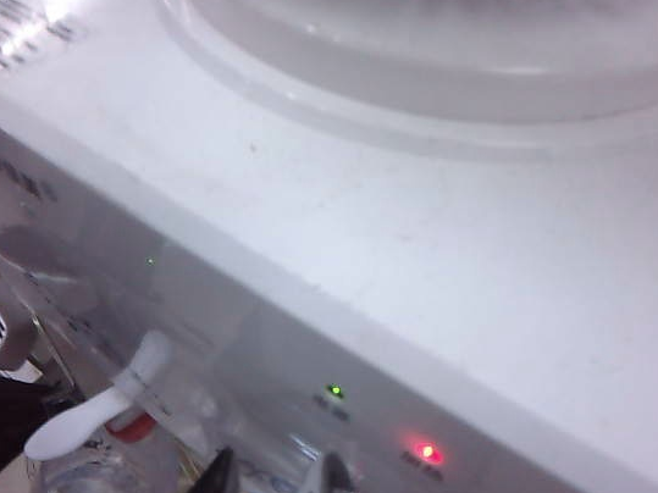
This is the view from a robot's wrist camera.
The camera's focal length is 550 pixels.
Prompt: Which is further off, point (469, 173) or the switch located at (83, 422)?
Response: The switch located at (83, 422).

Prompt: As seen in the photo, which lies farther from the camera: point (10, 450) or point (515, 363)?
Response: Point (10, 450).

Prompt: Can you tell how far point (463, 88) is from the camera?
Response: 14.3 cm.

Prompt: Order point (156, 4) and point (475, 286) by distance to the camera: which is closest?
Response: Point (475, 286).

Prompt: I'm wondering how far point (349, 410) is from the switch located at (83, 422).
Response: 17.6 cm.

Prompt: how far apart point (469, 173) and point (156, 4)
Response: 11.6 cm.

Prompt: What depth does the camera see point (349, 410) at?
Response: 12.7 cm.

